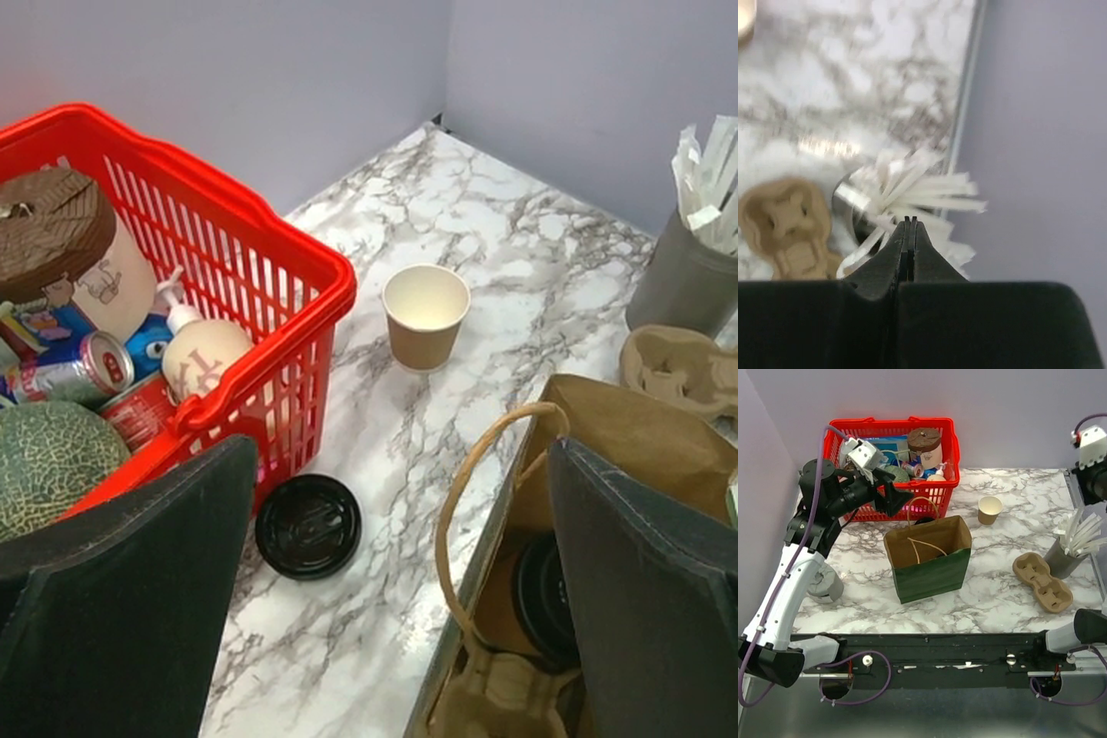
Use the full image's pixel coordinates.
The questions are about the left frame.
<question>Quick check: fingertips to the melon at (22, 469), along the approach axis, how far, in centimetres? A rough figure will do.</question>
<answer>About 12 centimetres.</answer>
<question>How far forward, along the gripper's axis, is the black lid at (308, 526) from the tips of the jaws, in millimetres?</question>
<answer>Approx. 155 millimetres.</answer>
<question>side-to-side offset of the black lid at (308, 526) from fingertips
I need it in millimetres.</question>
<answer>For the black lid at (308, 526): 96 millimetres to the left.</answer>
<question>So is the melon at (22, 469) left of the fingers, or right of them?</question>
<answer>It's left for the melon at (22, 469).</answer>
